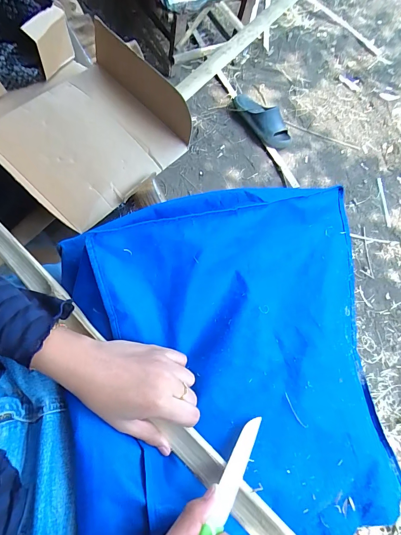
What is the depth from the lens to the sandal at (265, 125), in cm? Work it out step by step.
Edges: (238, 94), (285, 148)
Actual span parallel to the image plane ≈ 28.4 cm
Apparent span = √((285 − 238)² + (148 − 94)²) = 72 px
Focal length ≈ 300 px
Distance from the camera = focal length × actual span ÷ apparent span = 300 × 28.4 ÷ 72 = 118.3 cm
